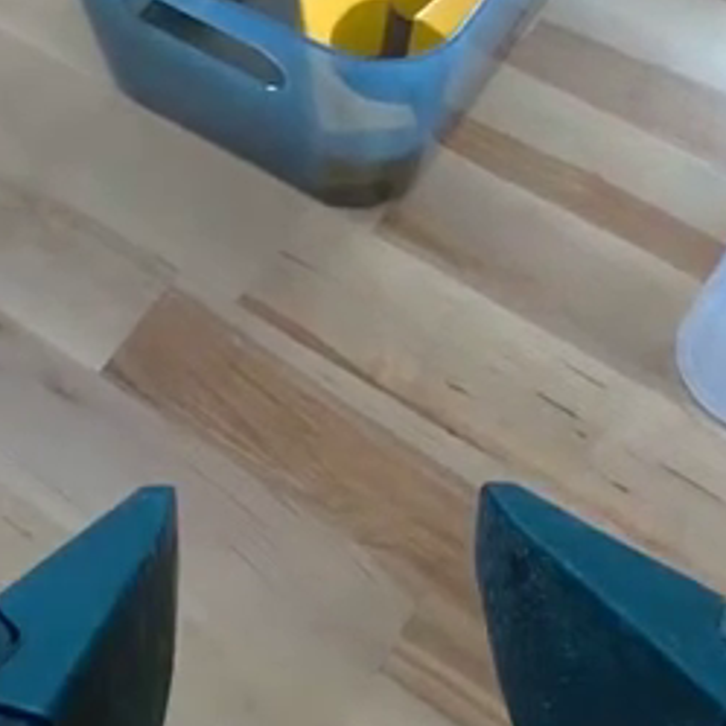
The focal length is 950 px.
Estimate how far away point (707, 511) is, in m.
0.274
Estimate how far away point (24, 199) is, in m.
0.325
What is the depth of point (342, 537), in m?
0.274
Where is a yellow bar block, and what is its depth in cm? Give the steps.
Position in the image: (342, 4)
Edges: (301, 16), (386, 16)
Size in pixels = 386 - 301 = 85 px
Real size ≈ 3.0 cm
Depth = focal length · real size / size in pixels = 950 · 3.0 / 85 = 33.5 cm
